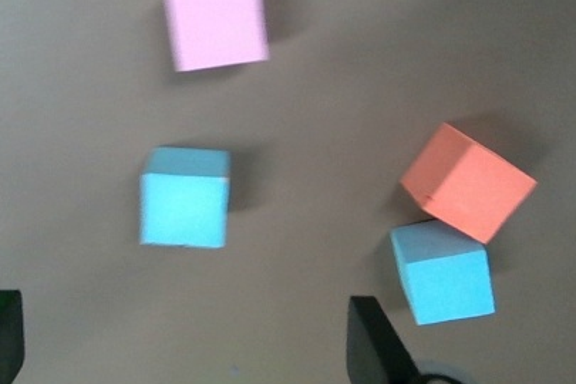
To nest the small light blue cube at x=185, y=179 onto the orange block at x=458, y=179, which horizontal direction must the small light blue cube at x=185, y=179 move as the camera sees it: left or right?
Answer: right
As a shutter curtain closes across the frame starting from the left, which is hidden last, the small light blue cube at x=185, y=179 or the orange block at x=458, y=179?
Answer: the orange block
